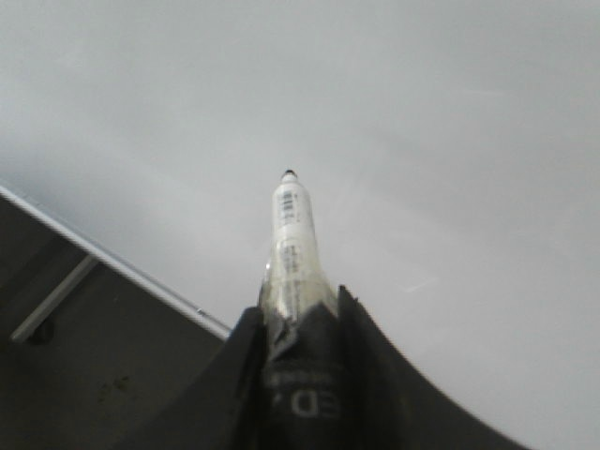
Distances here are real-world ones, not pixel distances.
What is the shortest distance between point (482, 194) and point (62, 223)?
1.486ft

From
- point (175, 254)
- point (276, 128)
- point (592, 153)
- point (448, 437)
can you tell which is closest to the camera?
point (448, 437)

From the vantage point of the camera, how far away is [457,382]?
0.34 meters

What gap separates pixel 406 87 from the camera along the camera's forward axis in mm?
290

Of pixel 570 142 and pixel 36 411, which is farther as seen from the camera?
pixel 36 411

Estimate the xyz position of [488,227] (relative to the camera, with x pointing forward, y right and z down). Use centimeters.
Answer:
(29.2, 12.1, 0.8)

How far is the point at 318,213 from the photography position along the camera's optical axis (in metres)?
0.35

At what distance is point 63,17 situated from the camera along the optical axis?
417 millimetres

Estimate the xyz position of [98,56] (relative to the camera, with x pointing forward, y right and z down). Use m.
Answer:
(0.411, -0.175, -0.139)

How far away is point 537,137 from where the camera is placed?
0.26 metres

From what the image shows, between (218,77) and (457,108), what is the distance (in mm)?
180

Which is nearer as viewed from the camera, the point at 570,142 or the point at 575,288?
the point at 570,142

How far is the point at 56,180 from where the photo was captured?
50.7 centimetres

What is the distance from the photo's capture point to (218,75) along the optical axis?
35.5 cm

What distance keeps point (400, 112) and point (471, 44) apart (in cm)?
5.6

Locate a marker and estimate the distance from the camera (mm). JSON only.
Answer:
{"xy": [292, 246], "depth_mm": 158}

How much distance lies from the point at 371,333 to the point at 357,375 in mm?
11

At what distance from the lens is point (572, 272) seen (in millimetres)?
275
